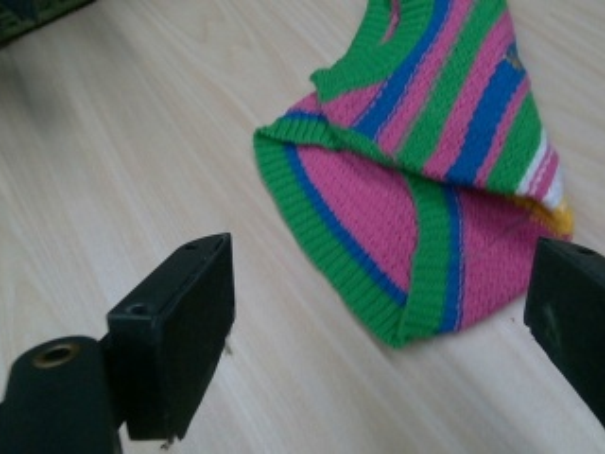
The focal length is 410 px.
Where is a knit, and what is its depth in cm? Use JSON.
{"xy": [409, 161], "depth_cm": 20.3}
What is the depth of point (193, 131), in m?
0.256
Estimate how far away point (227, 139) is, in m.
0.249
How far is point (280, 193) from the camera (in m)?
0.224
